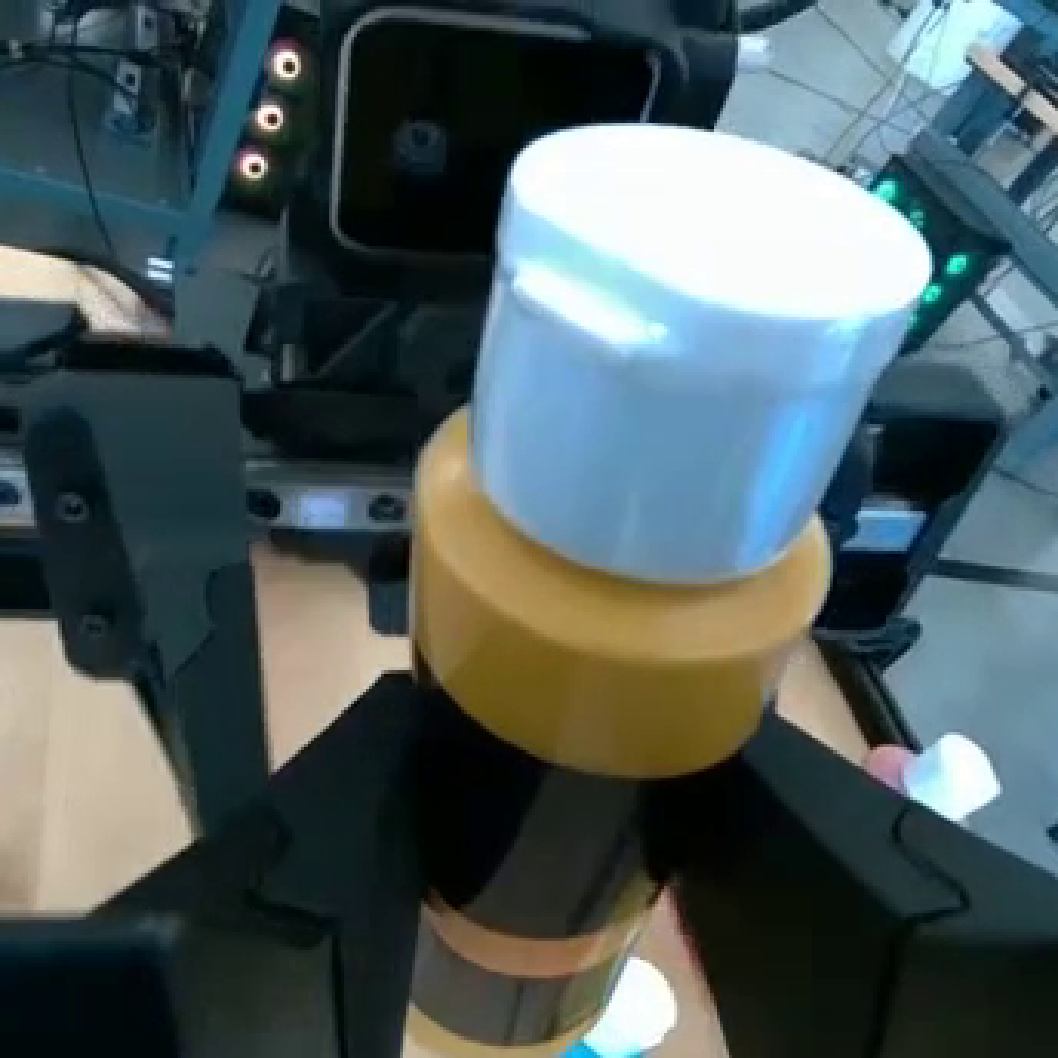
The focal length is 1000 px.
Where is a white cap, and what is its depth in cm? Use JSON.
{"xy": [708, 275], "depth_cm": 6.0}
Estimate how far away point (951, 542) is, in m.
2.694
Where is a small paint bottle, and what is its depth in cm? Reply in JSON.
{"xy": [641, 1013], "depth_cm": 32.1}
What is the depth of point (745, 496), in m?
0.067
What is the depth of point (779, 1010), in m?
0.076
